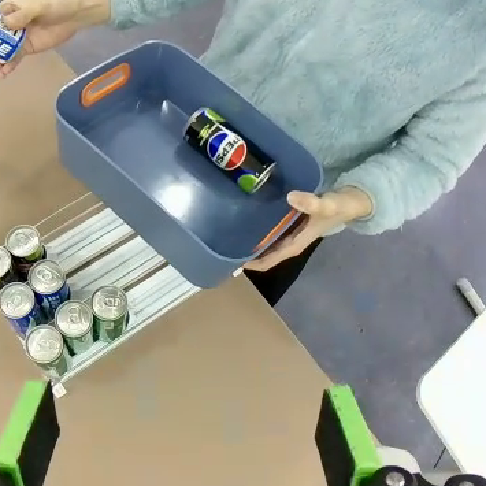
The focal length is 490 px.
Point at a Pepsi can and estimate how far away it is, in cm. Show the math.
Pixel: (211, 136)
Endpoints: (190, 117), (265, 181)
Size in pixels = sqrt((265 - 190)^2 + (181 - 117)^2) = 99 px
Actual size ≈ 12.5 cm
Distance = focal length * actual size / size in pixels = 490 * 12.5 / 99 = 61.9 cm
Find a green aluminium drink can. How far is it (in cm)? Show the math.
Pixel: (107, 301)
Endpoints: (93, 314), (128, 314)
Size in pixels = 128 - 93 = 35 px
Actual size ≈ 4.6 cm
Distance = focal length * actual size / size in pixels = 490 * 4.6 / 35 = 64.4 cm
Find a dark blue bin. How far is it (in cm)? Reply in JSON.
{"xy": [122, 112], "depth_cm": 64.7}
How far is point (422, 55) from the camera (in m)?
0.52
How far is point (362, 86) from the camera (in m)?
0.59
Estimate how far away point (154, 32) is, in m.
2.25
